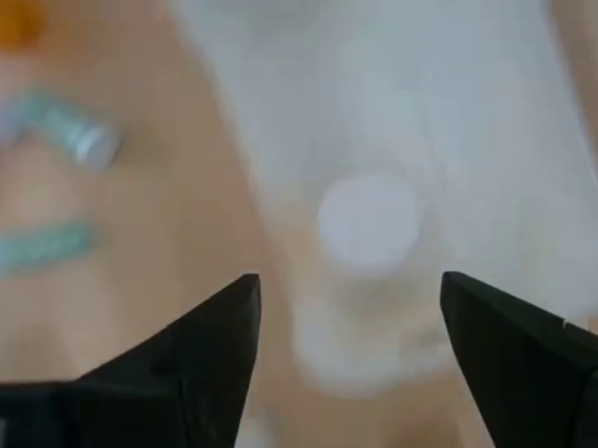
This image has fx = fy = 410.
Could you estimate how far the surface at <501, 427> is from the camera?
=> ~0.078 meters.
the depth at the surface at <573, 45>?
=> ~0.225 meters.
Need depth of the surface at <373, 97> from the camera.
=> ~0.245 meters.
